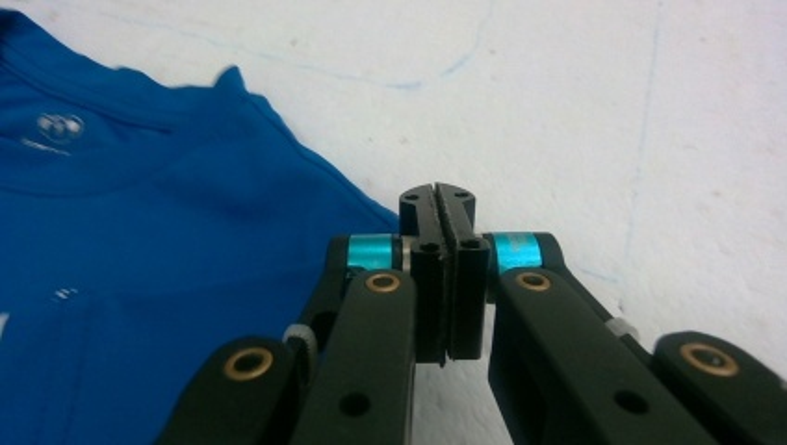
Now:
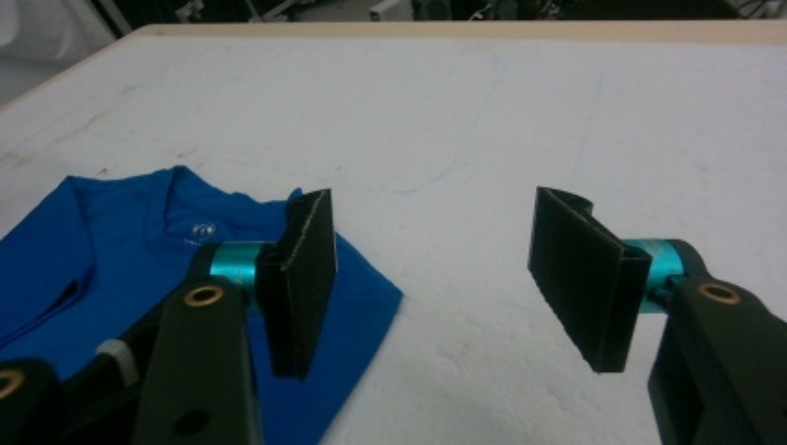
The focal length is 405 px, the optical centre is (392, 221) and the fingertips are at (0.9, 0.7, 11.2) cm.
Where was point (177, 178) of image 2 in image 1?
[6, 33]
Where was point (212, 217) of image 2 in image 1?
[77, 106]
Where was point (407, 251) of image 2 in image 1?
[416, 178]
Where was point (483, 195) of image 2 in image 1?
[522, 100]
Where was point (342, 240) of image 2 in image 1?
[317, 155]
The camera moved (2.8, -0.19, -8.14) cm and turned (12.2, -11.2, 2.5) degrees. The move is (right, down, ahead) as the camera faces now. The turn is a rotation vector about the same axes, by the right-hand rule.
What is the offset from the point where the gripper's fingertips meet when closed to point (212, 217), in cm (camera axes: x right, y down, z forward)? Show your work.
Same point in image 1: (77, 106)
Lens distortion: small
Corrected for the turn = (77, 106) rotated by (-12.2, 11.2, -2.5) degrees = (193, 213)
Shift in x = 193 - 212 = -19 px
Pixels from centre = 193 - 392 = -199 px
Depth = (focal length × move right - pixels from centre × move ahead) / shift = (405 × 2.8 - (-199) × (-8.14)) / (-19) = (1134 - 1619.86) / (-19) = -485.86 / (-19) = 25.6 cm
Right of the camera = (x - centre x) × depth / focal length = (212 - 392) × 25.6 / 405 = -11.4 cm
Down from the camera = (y - centre y) × depth / focal length = (217 - 221) × 25.6 / 405 = -0.3 cm
Offset = (right, down, depth) - fingertips = (-11.4, -0.3, 25.6) - (0.9, 0.7, 11.2) = (-12.3, -1.0, 14.4) cm
Is that point where the fingertips would close? no
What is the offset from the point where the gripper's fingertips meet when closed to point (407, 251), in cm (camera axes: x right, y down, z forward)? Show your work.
Same point in image 1: (416, 178)
Lens distortion: small
Corrected for the turn = (416, 178) rotated by (-12.2, 11.2, -2.5) degrees = (498, 262)
Shift in x = 498 - 407 = 91 px
Pixels from centre = 498 - 392 = 106 px
Depth = (focal length × move right - pixels from centre × move ahead) / shift = (405 × 2.8 - 106 × (-8.14)) / 91 = (1134 - (-862.84)) / 91 = 1996.84 / 91 = 21.9 cm
Right of the camera = (x - centre x) × depth / focal length = (407 - 392) × 21.9 / 405 = 0.8 cm
Down from the camera = (y - centre y) × depth / focal length = (251 - 221) × 21.9 / 405 = 1.6 cm
Offset = (right, down, depth) - fingertips = (0.8, 1.6, 21.9) - (0.9, 0.7, 11.2) = (-0.1, 0.9, 10.7) cm
Is that point where the fingertips would close? no
